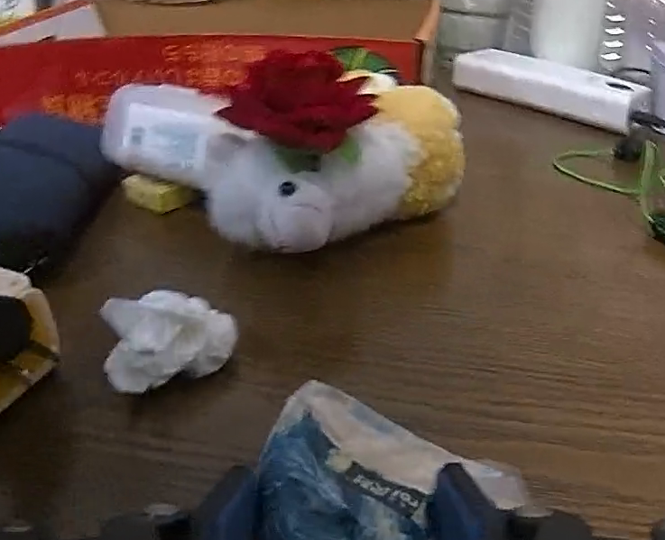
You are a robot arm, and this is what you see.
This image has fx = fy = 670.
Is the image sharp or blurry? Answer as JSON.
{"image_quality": "somewhat blurry"}
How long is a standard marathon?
A standard marathon is about 42.2 kilometres long.
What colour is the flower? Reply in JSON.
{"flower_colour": "red"}
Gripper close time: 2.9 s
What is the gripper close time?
2.9 seconds
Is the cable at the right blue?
No, the cable at the right is green.
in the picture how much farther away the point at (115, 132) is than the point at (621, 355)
Around 9.1 centimeters
